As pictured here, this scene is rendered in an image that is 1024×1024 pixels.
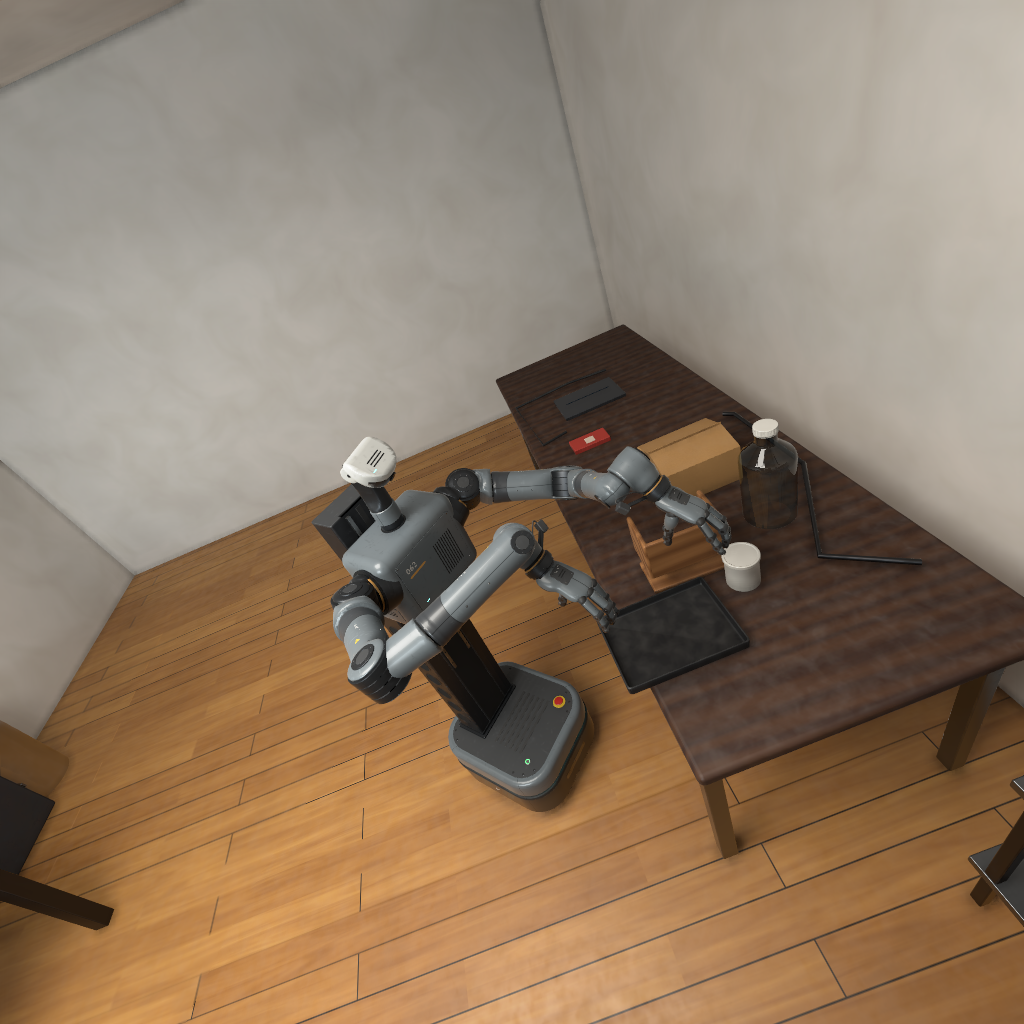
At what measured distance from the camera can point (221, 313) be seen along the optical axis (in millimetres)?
3492

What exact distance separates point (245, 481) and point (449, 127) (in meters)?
2.98

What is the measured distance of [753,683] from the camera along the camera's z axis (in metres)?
1.19

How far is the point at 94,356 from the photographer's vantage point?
3.48 meters

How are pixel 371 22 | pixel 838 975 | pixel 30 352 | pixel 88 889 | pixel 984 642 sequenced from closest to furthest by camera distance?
pixel 984 642 → pixel 838 975 → pixel 88 889 → pixel 371 22 → pixel 30 352

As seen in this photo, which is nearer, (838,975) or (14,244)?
(838,975)

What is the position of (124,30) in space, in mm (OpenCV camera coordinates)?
(-2030, -2522, 2679)

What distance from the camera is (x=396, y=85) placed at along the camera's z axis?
301.9cm

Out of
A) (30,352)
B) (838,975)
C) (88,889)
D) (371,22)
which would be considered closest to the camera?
(838,975)

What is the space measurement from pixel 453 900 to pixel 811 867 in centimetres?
114.1

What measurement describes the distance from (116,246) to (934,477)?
171.75 inches

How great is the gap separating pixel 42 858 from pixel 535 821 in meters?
2.52

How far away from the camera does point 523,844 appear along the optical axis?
180.3cm

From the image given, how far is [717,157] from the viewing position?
1.96 m

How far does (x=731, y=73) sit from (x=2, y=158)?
3.79m

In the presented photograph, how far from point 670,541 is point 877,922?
48.19 inches

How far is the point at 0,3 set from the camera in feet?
6.61

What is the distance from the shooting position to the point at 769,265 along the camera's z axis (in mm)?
1922

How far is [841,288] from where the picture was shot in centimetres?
162.5

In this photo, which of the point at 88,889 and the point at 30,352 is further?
the point at 30,352

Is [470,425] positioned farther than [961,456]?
Yes

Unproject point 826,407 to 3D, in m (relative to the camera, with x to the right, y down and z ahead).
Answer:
(1.193, -0.396, 1.940)

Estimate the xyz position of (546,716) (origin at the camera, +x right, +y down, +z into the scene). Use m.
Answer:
(0.126, 0.745, 1.864)
